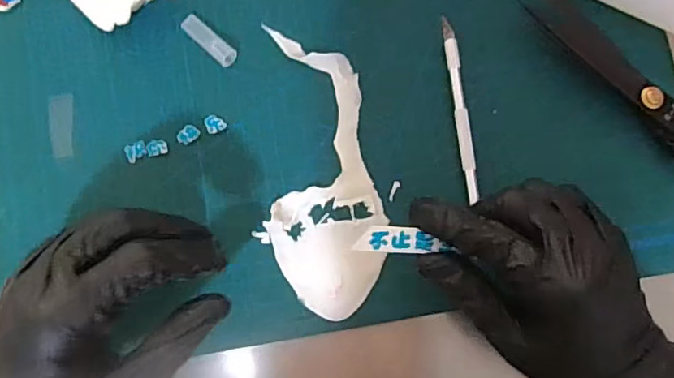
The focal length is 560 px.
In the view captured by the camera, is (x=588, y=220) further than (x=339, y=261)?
No

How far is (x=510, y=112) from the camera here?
0.36 meters

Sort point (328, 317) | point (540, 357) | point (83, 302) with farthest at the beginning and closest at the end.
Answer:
1. point (328, 317)
2. point (540, 357)
3. point (83, 302)

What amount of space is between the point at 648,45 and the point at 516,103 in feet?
0.31

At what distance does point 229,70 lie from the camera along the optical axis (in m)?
0.36

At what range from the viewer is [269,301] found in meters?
0.34

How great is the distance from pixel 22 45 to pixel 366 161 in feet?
0.77

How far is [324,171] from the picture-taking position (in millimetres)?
358

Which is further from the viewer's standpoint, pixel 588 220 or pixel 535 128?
pixel 535 128

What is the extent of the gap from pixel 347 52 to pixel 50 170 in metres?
0.20

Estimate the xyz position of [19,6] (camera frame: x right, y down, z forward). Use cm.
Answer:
(-20.9, -12.0, 36.7)

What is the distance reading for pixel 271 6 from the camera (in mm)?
375

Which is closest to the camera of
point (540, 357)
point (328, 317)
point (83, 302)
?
point (83, 302)

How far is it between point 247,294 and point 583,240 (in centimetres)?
19.3

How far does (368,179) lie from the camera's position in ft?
1.16

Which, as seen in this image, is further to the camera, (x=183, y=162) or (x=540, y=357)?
(x=183, y=162)

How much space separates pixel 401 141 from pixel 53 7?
0.24 metres

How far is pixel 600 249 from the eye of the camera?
0.887 feet

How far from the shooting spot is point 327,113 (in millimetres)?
362

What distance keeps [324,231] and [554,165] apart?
6.00 inches

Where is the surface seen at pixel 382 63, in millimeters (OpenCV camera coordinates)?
(30, -82, 366)

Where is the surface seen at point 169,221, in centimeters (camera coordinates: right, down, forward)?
(-8.5, 1.6, 28.4)

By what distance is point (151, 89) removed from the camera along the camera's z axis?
0.36 meters
